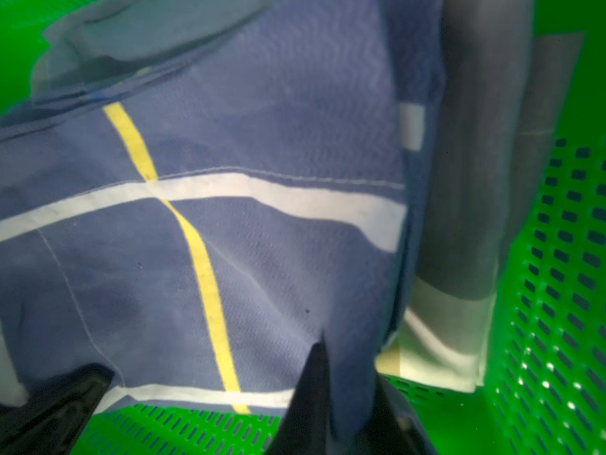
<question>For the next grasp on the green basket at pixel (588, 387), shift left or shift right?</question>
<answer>right</answer>
